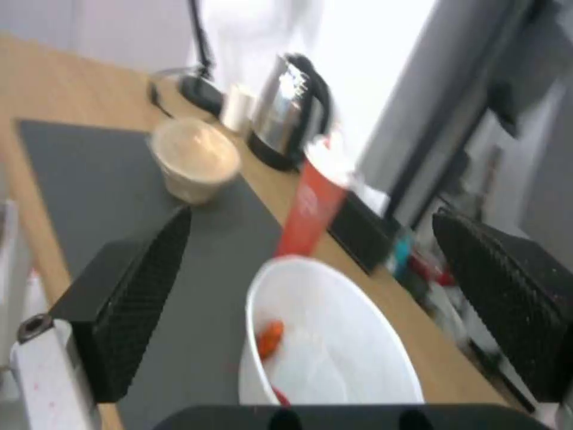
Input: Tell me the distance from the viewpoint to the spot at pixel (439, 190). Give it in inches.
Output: 49.3 inches.
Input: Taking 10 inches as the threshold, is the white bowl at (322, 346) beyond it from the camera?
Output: Yes.
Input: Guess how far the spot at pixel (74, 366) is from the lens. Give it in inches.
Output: 2.5 inches.
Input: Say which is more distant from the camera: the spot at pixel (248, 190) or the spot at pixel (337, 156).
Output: The spot at pixel (248, 190).
